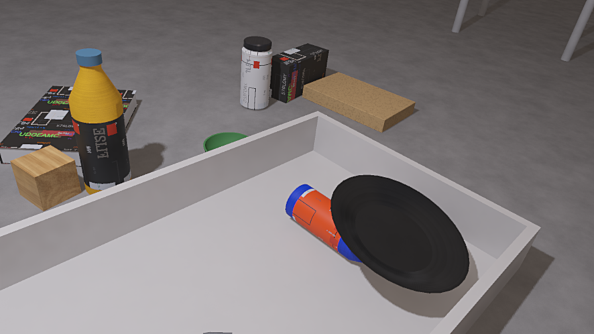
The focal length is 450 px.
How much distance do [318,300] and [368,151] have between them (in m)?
0.286

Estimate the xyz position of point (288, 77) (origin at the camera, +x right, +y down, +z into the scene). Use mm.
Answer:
(-18, -191, 955)

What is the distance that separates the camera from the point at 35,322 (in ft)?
1.544

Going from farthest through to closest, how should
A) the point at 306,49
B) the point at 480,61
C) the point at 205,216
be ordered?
the point at 480,61
the point at 306,49
the point at 205,216

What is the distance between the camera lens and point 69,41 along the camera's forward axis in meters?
1.164

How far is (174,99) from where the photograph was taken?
3.113 ft

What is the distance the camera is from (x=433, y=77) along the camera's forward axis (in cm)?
122.3

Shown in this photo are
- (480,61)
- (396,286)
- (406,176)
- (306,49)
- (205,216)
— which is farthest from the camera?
(480,61)

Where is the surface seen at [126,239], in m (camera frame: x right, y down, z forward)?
(-0.224, 0.095, 0.585)

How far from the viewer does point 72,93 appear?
22.83 inches

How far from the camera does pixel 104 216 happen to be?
55.4 cm

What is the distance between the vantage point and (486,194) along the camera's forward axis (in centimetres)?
77.0

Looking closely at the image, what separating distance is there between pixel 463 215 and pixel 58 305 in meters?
0.533

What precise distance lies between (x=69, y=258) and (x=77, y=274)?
2.9cm

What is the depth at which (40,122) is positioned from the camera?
75.2 cm

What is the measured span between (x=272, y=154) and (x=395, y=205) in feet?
0.749

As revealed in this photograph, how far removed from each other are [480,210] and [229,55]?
0.808 m

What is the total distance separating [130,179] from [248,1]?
1223 mm

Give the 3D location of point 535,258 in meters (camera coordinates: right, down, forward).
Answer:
(0.344, 0.133, 0.643)

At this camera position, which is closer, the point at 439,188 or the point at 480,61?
the point at 439,188

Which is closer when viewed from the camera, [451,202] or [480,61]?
[451,202]

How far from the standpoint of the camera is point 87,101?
573mm

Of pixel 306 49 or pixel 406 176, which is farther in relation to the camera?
pixel 306 49
